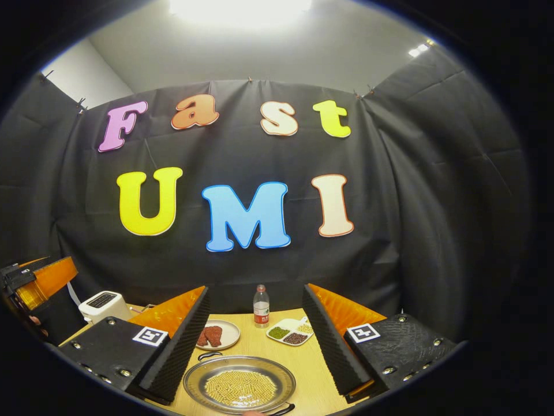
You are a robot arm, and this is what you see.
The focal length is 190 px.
(1) Looking at this photo, what's the depth of point column 185, row 205 in inches?
Solution: about 26.5 in
(2) At what distance from the camera does point column 259, row 95 appear in inches?
Solution: about 29.5 in
(3) What is the depth separation between point column 93, row 193 and point column 397, row 201, the farther of the two in inches?
Solution: about 11.4 in
(4) the camera and point column 347, row 269 less than 20 in apart? True or false?
Solution: false
(5) How far from the camera would you say point column 187, row 224 is in inches?
Solution: about 26.6 in
(6) I want to know how far point column 330, row 241 is from the camera. Give it in inches.
Solution: about 30.3 in
(7) Compute the norm of the vector from point column 347, row 269 to point column 185, row 205. Give it in inches.
Solution: about 30.4 in
